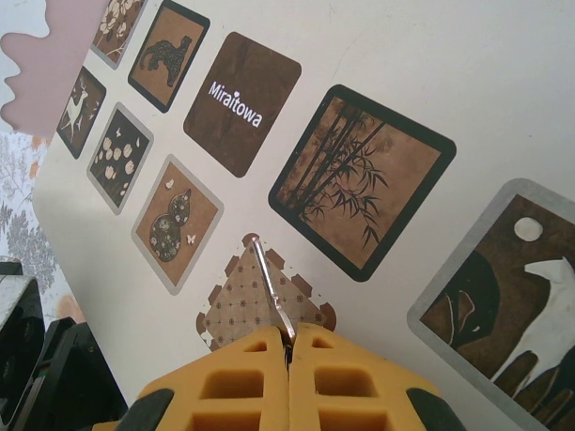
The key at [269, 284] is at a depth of 10.2 cm.
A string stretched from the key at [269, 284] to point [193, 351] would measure 4.2 cm.
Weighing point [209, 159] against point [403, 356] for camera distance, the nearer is point [403, 356].
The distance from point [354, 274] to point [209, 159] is 6.6 cm.
